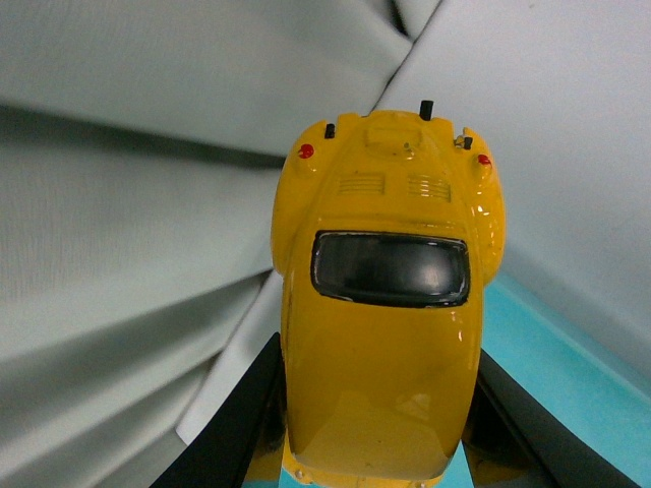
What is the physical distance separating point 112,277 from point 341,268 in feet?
0.472

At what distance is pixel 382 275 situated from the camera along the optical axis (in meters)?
0.068

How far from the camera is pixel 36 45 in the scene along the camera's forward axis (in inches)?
3.83

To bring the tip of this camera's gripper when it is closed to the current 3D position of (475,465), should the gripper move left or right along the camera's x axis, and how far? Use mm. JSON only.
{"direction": "right", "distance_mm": 22}

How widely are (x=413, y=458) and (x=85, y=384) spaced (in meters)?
0.243

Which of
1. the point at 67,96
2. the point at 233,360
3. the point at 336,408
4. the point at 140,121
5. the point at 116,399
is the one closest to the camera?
the point at 336,408

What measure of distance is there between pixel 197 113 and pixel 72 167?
0.165 feet

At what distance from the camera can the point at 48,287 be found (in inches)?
5.84

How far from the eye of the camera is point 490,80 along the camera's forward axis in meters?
0.307

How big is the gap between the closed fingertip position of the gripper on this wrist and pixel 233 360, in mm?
353

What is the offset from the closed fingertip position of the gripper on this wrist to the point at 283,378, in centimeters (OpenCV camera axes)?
(-1.7, 0.5, -1.9)

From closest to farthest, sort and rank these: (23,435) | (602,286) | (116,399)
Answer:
1. (23,435)
2. (116,399)
3. (602,286)

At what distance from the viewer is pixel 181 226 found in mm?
199

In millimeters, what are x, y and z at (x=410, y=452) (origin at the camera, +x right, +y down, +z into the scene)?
(15, 37, 73)

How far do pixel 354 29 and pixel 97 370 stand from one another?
260 millimetres

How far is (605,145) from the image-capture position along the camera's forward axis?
0.284 m

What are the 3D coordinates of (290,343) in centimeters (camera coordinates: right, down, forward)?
(-0.6, 1.7, 7.3)

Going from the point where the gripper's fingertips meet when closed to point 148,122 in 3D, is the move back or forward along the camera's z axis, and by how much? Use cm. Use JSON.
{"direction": "forward", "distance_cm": 4.2}

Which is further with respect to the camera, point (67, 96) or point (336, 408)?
point (67, 96)

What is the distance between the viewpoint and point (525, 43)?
29.5 cm

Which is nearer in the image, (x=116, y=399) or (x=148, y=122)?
(x=148, y=122)

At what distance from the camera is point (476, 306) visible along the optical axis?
7.0 centimetres

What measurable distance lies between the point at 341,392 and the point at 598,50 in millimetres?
323

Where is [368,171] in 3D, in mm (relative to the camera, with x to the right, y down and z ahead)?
(8, -14, 74)

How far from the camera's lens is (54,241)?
5.48 inches

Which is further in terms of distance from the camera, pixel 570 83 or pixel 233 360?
pixel 233 360
